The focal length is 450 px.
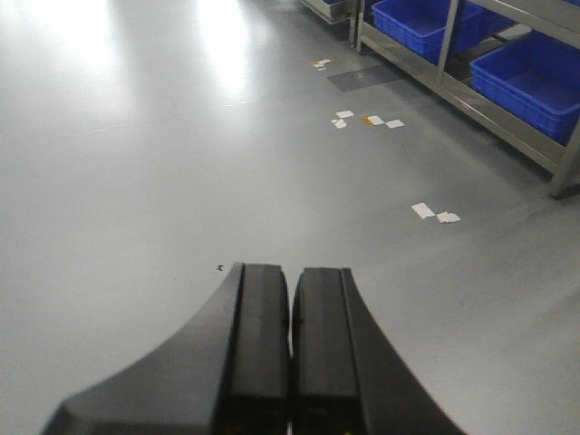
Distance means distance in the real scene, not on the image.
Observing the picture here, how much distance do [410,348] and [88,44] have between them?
2.44 metres

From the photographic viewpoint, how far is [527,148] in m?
1.56

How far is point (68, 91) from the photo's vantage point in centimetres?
218.3

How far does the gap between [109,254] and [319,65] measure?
150.6 cm

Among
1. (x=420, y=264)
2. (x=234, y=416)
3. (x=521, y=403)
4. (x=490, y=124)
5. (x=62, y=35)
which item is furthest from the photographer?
(x=62, y=35)

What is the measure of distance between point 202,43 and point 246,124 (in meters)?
0.96

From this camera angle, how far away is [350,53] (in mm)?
2476

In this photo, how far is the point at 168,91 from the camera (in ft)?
7.18

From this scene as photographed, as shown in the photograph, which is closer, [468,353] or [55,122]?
[468,353]

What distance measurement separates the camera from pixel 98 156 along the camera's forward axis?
5.871ft

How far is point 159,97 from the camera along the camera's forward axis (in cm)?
214.3

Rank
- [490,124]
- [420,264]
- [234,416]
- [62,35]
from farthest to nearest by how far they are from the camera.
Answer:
1. [62,35]
2. [490,124]
3. [420,264]
4. [234,416]

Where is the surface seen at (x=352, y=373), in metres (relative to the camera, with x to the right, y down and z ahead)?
(0.013, 0.032, 0.081)

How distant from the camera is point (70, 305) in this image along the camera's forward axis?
1252 mm

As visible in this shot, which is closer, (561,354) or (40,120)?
(561,354)

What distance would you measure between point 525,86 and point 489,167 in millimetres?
349

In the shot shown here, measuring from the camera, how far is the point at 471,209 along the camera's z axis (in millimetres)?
1507

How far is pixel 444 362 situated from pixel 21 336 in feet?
3.57

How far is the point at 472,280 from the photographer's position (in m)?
1.29

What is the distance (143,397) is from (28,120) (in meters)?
2.25

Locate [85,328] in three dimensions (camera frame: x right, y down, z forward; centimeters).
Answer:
(-51.5, 34.8, 119.6)

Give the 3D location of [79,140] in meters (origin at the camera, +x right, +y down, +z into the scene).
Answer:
(-0.831, -0.239, 1.868)

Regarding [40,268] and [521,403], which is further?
[40,268]
